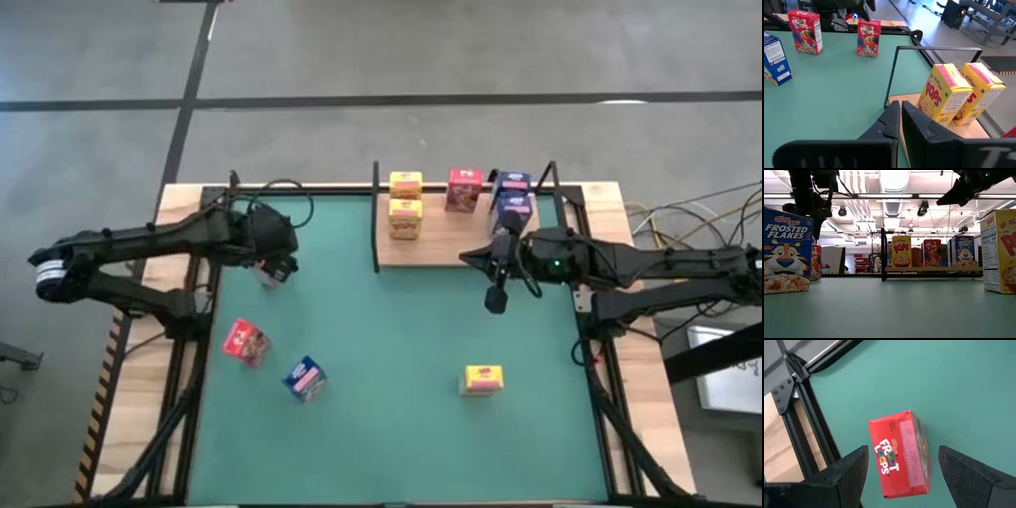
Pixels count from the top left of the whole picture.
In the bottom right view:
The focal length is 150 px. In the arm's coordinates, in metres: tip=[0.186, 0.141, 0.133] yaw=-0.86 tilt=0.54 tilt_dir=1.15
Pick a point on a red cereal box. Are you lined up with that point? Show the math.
Red cereal box: at (900, 454)
Where the gripper would land: (908, 450)
Offset right in the image ≈ -0.007 m
Offset up in the image ≈ -0.004 m
Image right, in the arm's axes = (cos(yaw), sin(yaw)) = (cos(-0.86), sin(-0.86)) = (0.652, -0.758)
Image up, in the arm's axes = (-sin(yaw), cos(yaw)) = (0.758, 0.652)
Move = offset right * image right + offset up * image up = -0.007 * (0.652, -0.758) + (-0.004) * (0.758, 0.652) = (-0.008, 0.003) m
New position = tip + move = (0.186, 0.141) + (-0.008, 0.003) = (0.178, 0.144) m
Length of the move = sqrt((-0.008)^2 + 0.003^2) = 0.009 m
Lined up (within 0.02 m)? 0.009 < 0.02, so yes
